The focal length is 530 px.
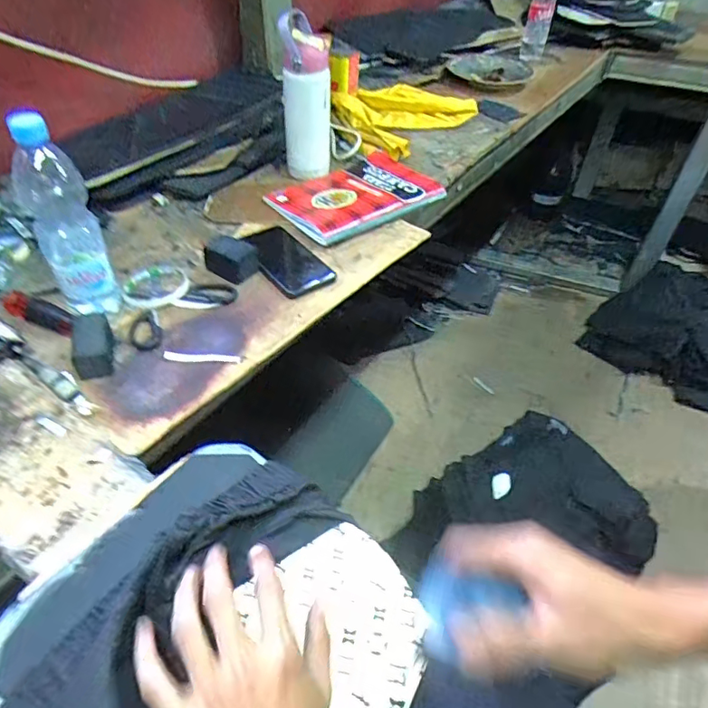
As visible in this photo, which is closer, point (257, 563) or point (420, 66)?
point (257, 563)

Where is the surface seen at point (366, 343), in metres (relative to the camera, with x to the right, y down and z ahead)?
(0.038, -0.032, 1.662)

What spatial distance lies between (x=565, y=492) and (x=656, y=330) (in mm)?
943

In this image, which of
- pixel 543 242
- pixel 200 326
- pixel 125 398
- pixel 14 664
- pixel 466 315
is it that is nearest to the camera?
pixel 14 664

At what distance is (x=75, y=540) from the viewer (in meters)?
0.459

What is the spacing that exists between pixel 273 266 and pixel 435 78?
774 millimetres

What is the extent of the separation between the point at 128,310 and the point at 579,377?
4.560ft

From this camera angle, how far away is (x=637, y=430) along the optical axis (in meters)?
1.550

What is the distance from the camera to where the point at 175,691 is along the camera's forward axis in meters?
0.326

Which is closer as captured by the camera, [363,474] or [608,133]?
[363,474]

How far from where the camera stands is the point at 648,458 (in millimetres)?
1486

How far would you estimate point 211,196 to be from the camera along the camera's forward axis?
0.858 metres

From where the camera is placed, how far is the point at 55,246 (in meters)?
0.607

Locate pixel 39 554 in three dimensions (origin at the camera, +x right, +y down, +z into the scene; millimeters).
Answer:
(-265, 169, 449)

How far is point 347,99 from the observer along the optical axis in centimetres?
104.6

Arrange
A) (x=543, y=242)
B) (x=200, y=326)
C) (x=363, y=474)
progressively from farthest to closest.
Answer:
(x=543, y=242) → (x=363, y=474) → (x=200, y=326)

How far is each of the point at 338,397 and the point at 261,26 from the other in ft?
2.914

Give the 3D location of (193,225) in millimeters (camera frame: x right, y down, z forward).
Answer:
(-246, -196, 818)

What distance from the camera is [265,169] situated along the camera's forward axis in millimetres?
914

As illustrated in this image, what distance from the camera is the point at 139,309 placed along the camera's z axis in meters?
0.677

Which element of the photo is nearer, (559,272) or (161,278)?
(161,278)

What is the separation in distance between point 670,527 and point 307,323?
121.0cm

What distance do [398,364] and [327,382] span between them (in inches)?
10.89
